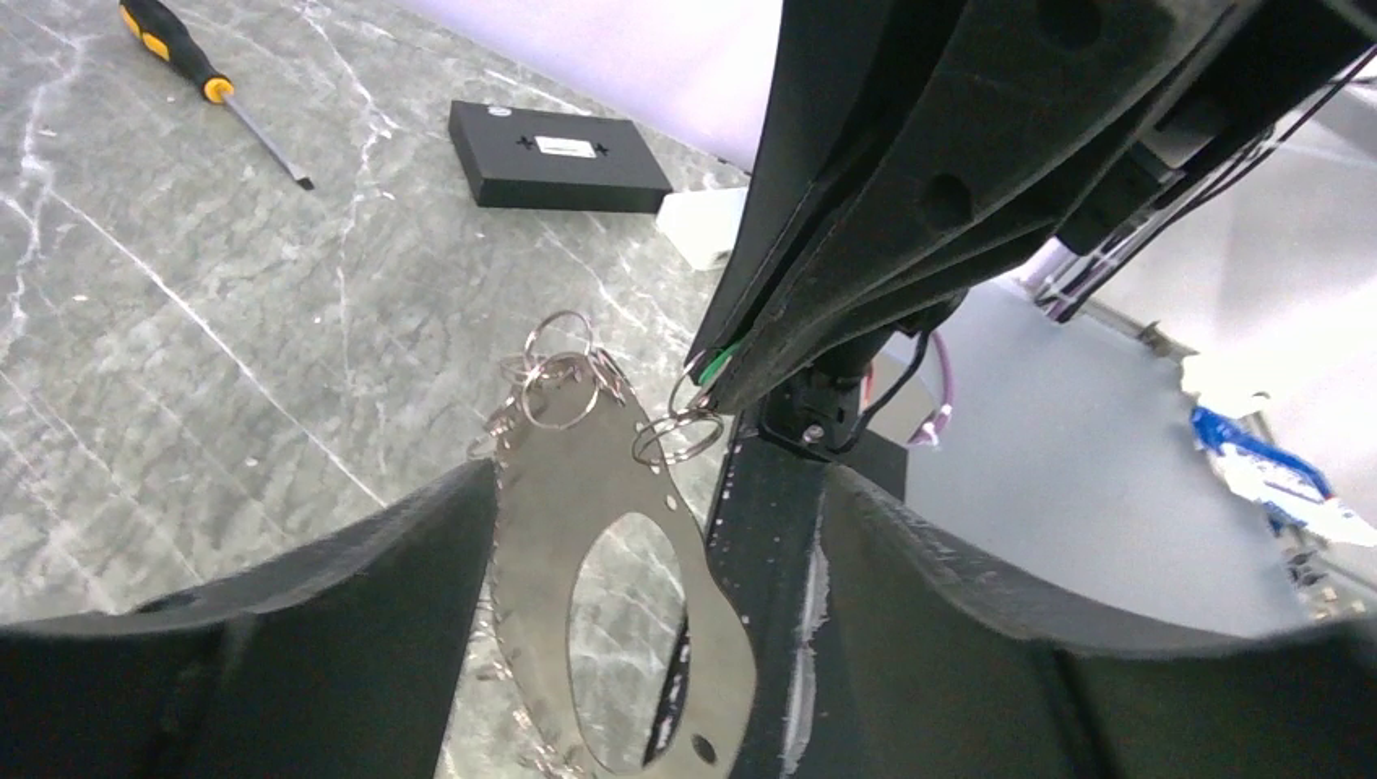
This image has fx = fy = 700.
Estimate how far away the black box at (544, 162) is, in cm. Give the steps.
True span ≈ 16.3 cm
Endpoints: (458, 152), (664, 176)
Span in pixels = sqrt((664 - 458)^2 + (176 - 152)^2) = 207 px
Distance = focal length * true span / span in pixels = 700 * 16.3 / 207 = 55.1 cm
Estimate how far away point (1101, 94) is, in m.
0.073
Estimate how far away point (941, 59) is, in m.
0.085
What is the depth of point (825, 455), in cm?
46.8
